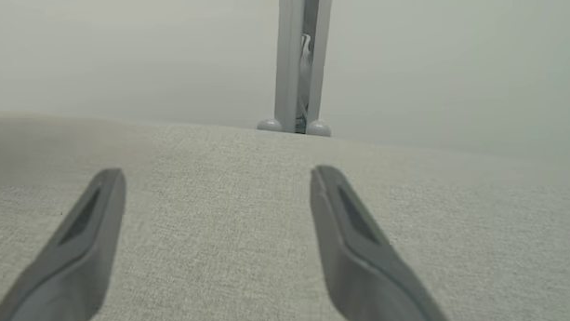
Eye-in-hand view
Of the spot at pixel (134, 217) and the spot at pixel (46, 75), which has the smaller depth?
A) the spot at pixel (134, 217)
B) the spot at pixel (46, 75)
A
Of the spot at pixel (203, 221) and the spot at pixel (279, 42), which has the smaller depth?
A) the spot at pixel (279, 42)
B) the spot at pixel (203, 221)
B
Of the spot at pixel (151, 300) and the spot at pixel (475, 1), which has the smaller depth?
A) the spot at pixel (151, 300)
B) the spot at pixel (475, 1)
A
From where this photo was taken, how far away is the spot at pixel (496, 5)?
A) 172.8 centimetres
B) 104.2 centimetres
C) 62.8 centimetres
C
